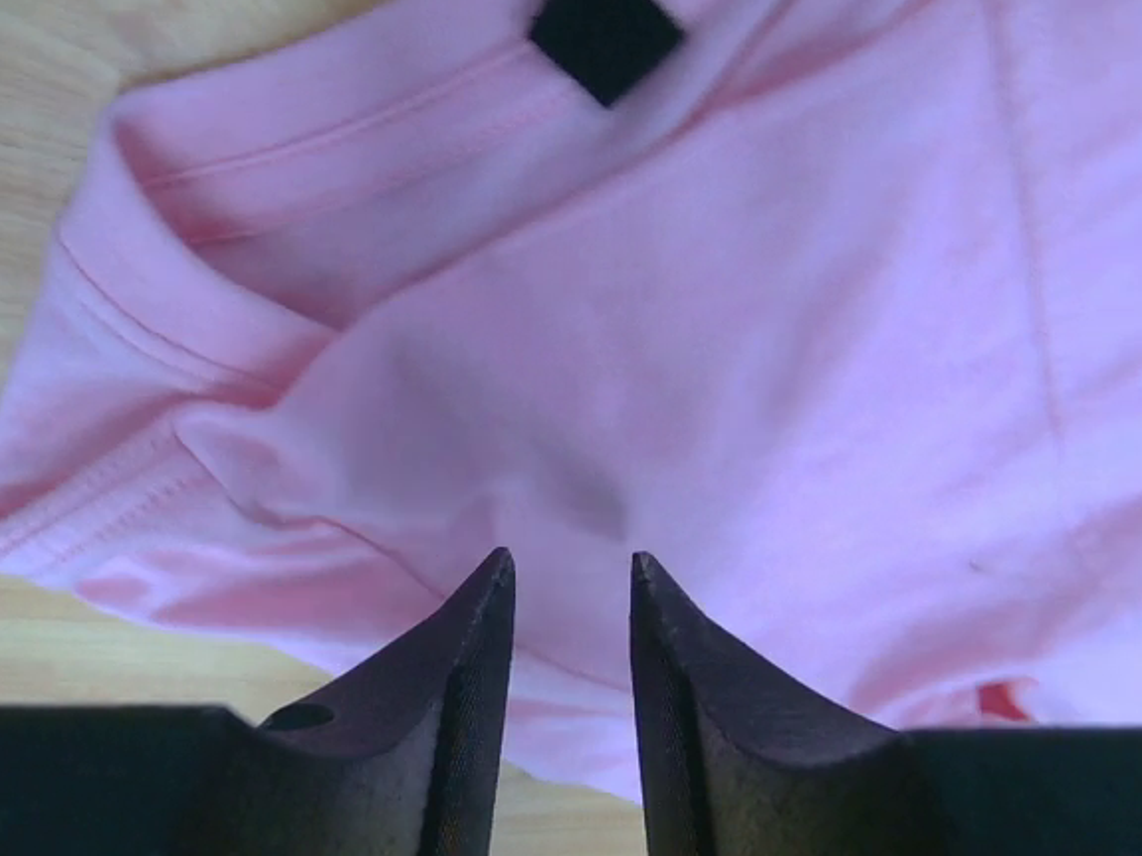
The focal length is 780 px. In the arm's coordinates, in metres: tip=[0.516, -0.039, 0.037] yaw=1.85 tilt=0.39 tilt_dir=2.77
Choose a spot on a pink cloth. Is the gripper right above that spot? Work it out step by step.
Pink cloth: pixel (821, 325)
Spot straight below the gripper: (555, 528)
Error right in the picture ≈ 0.052 m
Error up in the picture ≈ 0.041 m
Picture right, in the arm's axes = (cos(yaw), sin(yaw)) = (cos(1.85), sin(1.85)) = (-0.276, 0.961)
Picture up, in the arm's axes = (-sin(yaw), cos(yaw)) = (-0.961, -0.276)
Move = error right × picture right + error up × picture up = 0.052 × (-0.276, 0.961) + 0.041 × (-0.961, -0.276) = (-0.054, 0.039) m
New position = tip + move = (0.516, -0.039) + (-0.054, 0.039) = (0.462, 0.000) m
Length of the move = √((-0.054)² + 0.039²) = 0.067 m
Lined up (within 0.02 m)? 0.067 ≥ 0.02, so no
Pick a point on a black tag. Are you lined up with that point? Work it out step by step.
Black tag: pixel (609, 34)
Spot straight below the gripper: (555, 528)
Error right in the picture ≈ 0.008 m
Error up in the picture ≈ 0.090 m
Picture right, in the arm's axes = (cos(yaw), sin(yaw)) = (cos(1.85), sin(1.85)) = (-0.276, 0.961)
Picture up, in the arm's axes = (-sin(yaw), cos(yaw)) = (-0.961, -0.276)
Move = error right × picture right + error up × picture up = 0.008 × (-0.276, 0.961) + 0.090 × (-0.961, -0.276) = (-0.089, -0.017) m
New position = tip + move = (0.516, -0.039) + (-0.089, -0.017) = (0.427, -0.056) m
Length of the move = √((-0.089)² + (-0.017)²) = 0.091 m
Lined up (within 0.02 m)? 0.091 ≥ 0.02, so no
